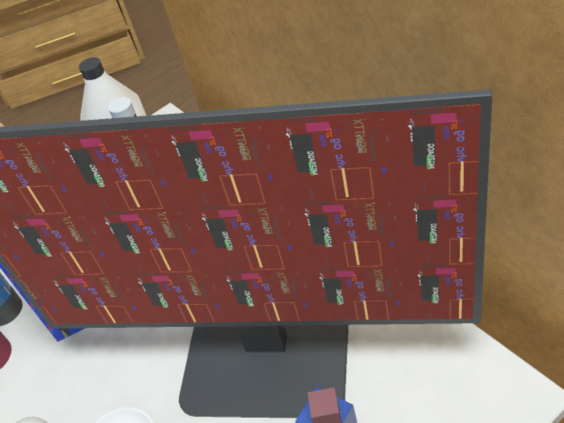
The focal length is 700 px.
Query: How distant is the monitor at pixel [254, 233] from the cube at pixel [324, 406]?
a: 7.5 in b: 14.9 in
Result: a
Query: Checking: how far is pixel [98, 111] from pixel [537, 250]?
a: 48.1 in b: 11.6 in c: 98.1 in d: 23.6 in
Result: d
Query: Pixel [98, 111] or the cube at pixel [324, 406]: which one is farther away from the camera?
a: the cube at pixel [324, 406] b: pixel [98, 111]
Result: b
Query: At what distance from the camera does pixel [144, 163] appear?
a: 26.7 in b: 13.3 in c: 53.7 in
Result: a
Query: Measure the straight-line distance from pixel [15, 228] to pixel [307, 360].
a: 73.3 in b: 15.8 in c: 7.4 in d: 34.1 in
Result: b
